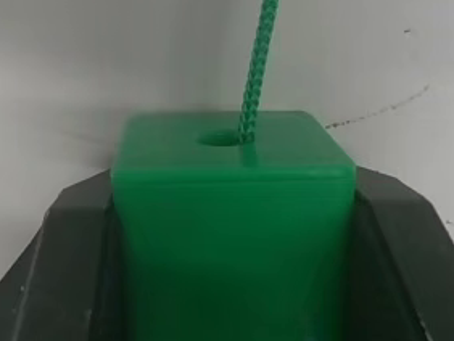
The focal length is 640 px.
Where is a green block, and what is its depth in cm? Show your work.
Pixel: (235, 229)
Edges: (124, 246), (343, 246)
Size in pixels = 343 − 124 = 219 px
True size ≈ 2.6 cm
Depth = focal length × true size / size in pixels = 640 × 2.6 / 219 = 7.6 cm
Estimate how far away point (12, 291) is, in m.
0.068
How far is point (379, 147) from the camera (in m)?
0.100
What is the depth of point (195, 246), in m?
0.076
